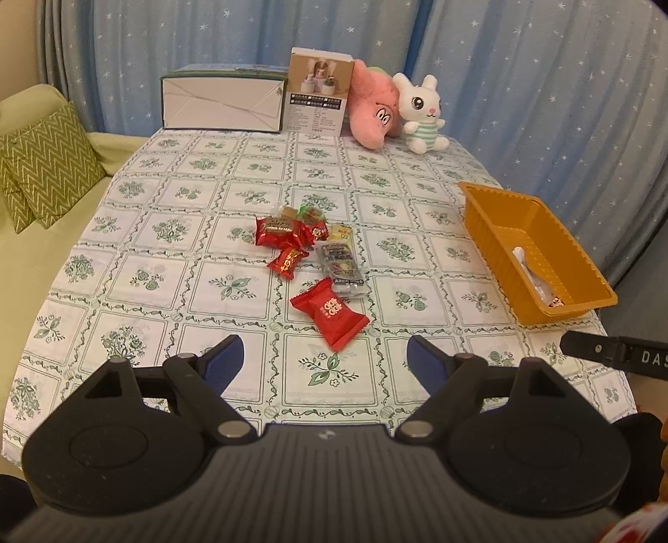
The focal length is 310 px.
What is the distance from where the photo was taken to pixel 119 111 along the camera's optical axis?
981 mm

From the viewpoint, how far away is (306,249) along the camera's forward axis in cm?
39.2

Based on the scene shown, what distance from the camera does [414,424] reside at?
0.062 m

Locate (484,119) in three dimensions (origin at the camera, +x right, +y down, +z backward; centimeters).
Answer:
(51.3, -46.6, -83.8)

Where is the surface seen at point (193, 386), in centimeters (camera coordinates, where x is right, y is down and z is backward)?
(-3.7, 3.4, -7.6)

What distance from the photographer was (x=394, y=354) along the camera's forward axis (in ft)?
0.990

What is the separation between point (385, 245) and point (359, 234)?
1.52 inches

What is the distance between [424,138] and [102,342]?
705 mm

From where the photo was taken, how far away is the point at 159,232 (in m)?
0.369

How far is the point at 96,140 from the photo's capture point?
36.83 inches

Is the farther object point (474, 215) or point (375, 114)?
point (375, 114)

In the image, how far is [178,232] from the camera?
0.377m

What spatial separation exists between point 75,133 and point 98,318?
42.84 inches

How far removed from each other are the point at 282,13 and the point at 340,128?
50.3 cm

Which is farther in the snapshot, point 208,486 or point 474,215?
point 474,215

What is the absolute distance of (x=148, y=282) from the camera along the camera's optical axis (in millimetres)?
311

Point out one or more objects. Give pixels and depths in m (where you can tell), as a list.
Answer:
- grey packet (340, 266): 0.348 m
- pink plush (372, 110): 0.632 m
- red packet (331, 314): 0.297 m
- green zigzag cushion (42, 163)
- small red candy (288, 261): 0.351 m
- printed box (320, 92): 0.597 m
